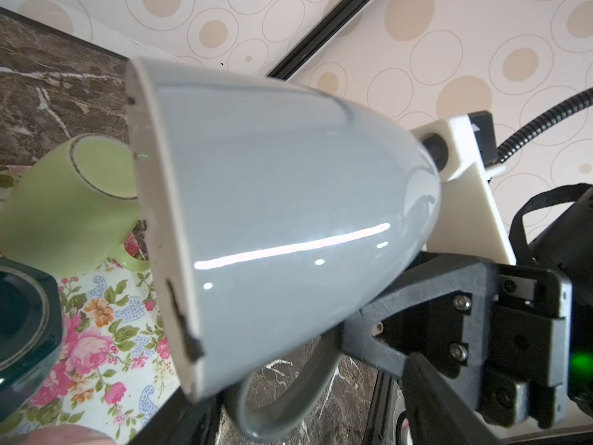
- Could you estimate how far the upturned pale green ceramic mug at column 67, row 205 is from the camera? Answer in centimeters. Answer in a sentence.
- The upturned pale green ceramic mug at column 67, row 205 has a depth from the camera of 19.6 centimeters.
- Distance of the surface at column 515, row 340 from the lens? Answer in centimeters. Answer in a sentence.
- The distance from the camera to the surface at column 515, row 340 is 11.9 centimeters.
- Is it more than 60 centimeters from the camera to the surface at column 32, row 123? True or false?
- False
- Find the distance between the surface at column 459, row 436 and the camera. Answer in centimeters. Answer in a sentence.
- Relative to the camera, the surface at column 459, row 436 sits at a depth of 5.9 centimeters.
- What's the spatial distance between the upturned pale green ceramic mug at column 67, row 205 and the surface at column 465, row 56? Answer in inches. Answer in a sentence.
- Measured point to point, the upturned pale green ceramic mug at column 67, row 205 and the surface at column 465, row 56 are 27.2 inches apart.
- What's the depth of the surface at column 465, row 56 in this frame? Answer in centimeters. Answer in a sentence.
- Seen from the camera, the surface at column 465, row 56 lies at a depth of 52.9 centimeters.
